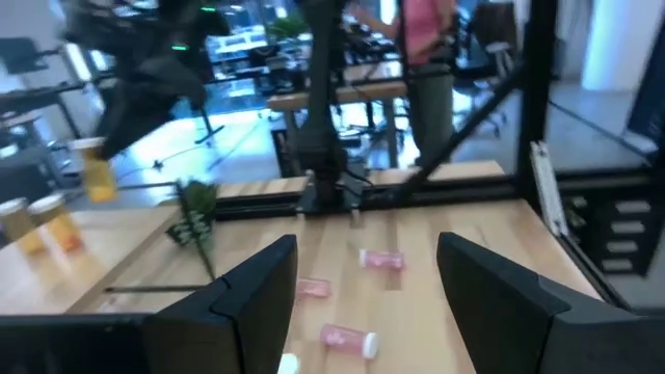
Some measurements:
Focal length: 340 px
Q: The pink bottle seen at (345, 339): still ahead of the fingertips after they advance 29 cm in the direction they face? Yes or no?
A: No
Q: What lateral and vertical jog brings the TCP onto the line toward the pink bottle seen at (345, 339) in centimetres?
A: 0.0 cm left, then 23.4 cm down
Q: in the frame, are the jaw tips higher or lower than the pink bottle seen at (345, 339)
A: Higher
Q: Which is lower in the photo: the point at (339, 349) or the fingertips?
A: The point at (339, 349)
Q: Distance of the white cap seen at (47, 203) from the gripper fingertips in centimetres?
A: 40.7 cm
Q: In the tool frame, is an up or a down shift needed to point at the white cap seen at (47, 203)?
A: Down
